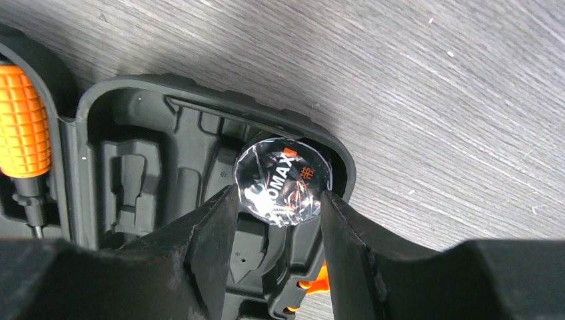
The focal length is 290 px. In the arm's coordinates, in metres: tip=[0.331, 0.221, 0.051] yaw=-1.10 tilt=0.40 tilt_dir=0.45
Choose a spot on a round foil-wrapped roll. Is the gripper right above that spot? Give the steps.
Round foil-wrapped roll: at (281, 170)
Going straight down, the gripper lands at: (278, 190)
Error right in the image ≈ 0.001 m
Error up in the image ≈ 0.012 m
Image right, in the arm's axes = (cos(yaw), sin(yaw)) = (cos(-1.10), sin(-1.10)) = (0.454, -0.891)
Image up, in the arm's axes = (-sin(yaw), cos(yaw)) = (0.891, 0.454)
Move = error right · image right + error up · image up = 0.001 · (0.454, -0.891) + 0.012 · (0.891, 0.454) = (0.011, 0.005) m
Target = tip + move = (0.331, 0.221) + (0.011, 0.005) = (0.342, 0.226) m
Distance to move = √(0.011² + 0.005²) = 0.012 m
Lined up (within 0.02 m)? 0.012 < 0.02, so yes
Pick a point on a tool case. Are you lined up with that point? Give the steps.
Tool case: at (152, 136)
Going straight down, the gripper lands at: (278, 190)
Error right in the image ≈ -0.071 m
Error up in the image ≈ 0.022 m
Image right, in the arm's axes = (cos(yaw), sin(yaw)) = (cos(-1.10), sin(-1.10)) = (0.454, -0.891)
Image up, in the arm's axes = (-sin(yaw), cos(yaw)) = (0.891, 0.454)
Move = error right · image right + error up · image up = -0.071 · (0.454, -0.891) + 0.022 · (0.891, 0.454) = (-0.013, 0.073) m
Target = tip + move = (0.331, 0.221) + (-0.013, 0.073) = (0.318, 0.294) m
Distance to move = √((-0.013)² + 0.073²) = 0.074 m
Lined up (within 0.02 m)? 0.074 ≥ 0.02, so no
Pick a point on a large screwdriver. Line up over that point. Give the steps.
Large screwdriver: at (24, 130)
Going straight down, the gripper lands at: (278, 190)
Error right in the image ≈ -0.123 m
Error up in the image ≈ 0.032 m
Image right, in the arm's axes = (cos(yaw), sin(yaw)) = (cos(-1.10), sin(-1.10)) = (0.454, -0.891)
Image up, in the arm's axes = (-sin(yaw), cos(yaw)) = (0.891, 0.454)
Move = error right · image right + error up · image up = -0.123 · (0.454, -0.891) + 0.032 · (0.891, 0.454) = (-0.027, 0.124) m
Target = tip + move = (0.331, 0.221) + (-0.027, 0.124) = (0.304, 0.345) m
Distance to move = √((-0.027)² + 0.124²) = 0.127 m
Lined up before the move (within 0.02 m)? 0.127 ≥ 0.02, so no
